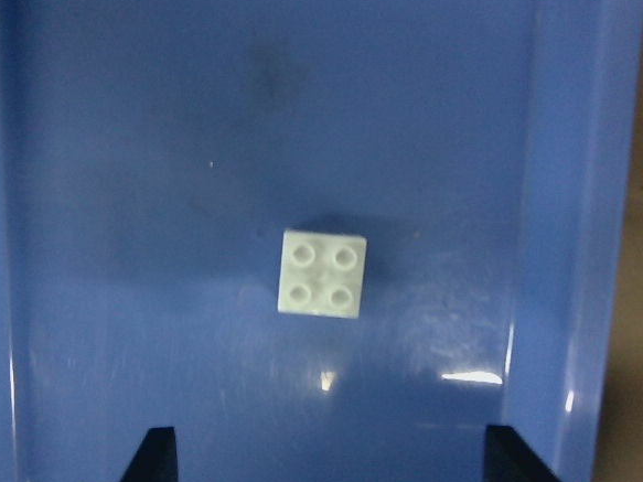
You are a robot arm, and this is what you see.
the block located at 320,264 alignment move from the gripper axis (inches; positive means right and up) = -0.1, 1.8
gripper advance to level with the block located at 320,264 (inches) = 1.9
